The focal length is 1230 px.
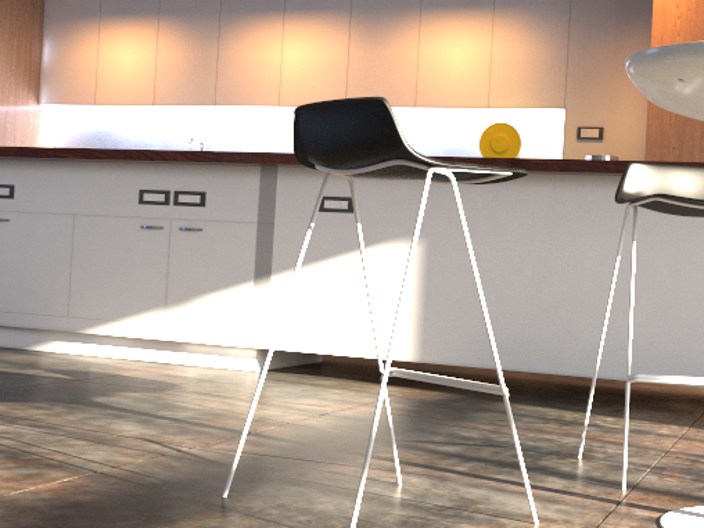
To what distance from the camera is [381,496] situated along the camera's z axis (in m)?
2.69

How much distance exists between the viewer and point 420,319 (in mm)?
5139

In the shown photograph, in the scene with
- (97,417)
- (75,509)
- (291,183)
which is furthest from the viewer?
(291,183)

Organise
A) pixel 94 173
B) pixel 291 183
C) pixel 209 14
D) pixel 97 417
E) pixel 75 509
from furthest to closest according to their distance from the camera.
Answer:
pixel 209 14 > pixel 94 173 > pixel 291 183 > pixel 97 417 > pixel 75 509

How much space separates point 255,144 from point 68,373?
13.0 feet

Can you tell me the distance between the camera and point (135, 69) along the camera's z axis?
8701mm

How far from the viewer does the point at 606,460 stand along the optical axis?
3423 mm

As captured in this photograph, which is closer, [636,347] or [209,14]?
[636,347]

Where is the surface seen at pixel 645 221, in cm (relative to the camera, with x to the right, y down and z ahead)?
(115, -17, 482)

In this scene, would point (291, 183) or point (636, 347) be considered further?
point (291, 183)

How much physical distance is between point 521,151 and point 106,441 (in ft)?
15.6

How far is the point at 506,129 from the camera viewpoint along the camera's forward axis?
24.6 ft

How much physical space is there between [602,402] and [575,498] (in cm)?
224

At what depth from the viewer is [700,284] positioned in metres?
4.74

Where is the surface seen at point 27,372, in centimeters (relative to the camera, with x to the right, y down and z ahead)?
(-129, 43, 485)

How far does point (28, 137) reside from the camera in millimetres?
8896

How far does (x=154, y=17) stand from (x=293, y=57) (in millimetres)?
1129

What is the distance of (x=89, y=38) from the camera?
348 inches

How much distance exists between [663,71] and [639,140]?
17.2 ft

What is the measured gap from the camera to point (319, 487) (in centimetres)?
276

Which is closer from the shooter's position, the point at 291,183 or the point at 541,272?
the point at 541,272

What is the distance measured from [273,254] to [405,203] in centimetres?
64

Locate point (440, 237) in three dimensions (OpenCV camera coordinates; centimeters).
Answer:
(37, -11, 511)
